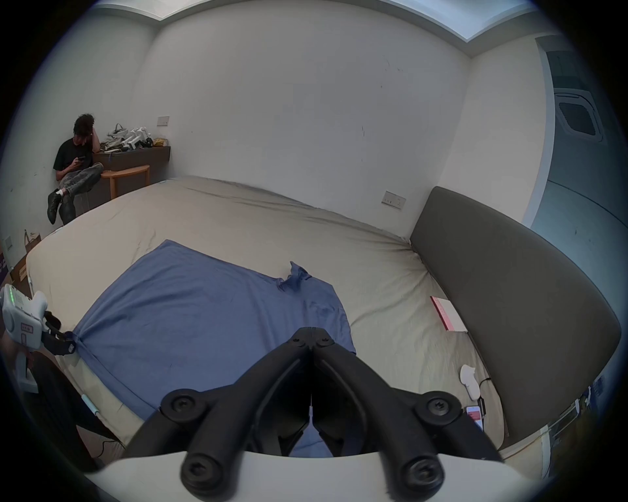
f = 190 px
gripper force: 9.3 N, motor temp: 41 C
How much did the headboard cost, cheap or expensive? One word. Unknown
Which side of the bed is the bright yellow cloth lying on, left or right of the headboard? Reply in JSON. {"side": "left", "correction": "the cloth is blue, not yellow"}
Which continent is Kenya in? Kenya is in Africa.
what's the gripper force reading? 9.3 N
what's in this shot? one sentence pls A wide-angle view from behind a black gripper over a bed with a piece of cloth spread on it, with a person sitting in the far corner of the room.
Judging by depth only, is the pink flat box at (445, 313) nearer to the viewer than point (203, 181)? yes
